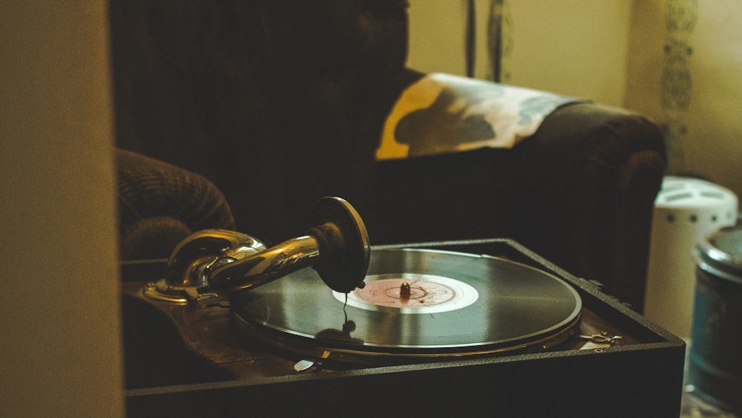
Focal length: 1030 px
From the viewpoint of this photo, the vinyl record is 769 millimeters away.
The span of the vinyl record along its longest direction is 252 millimeters.
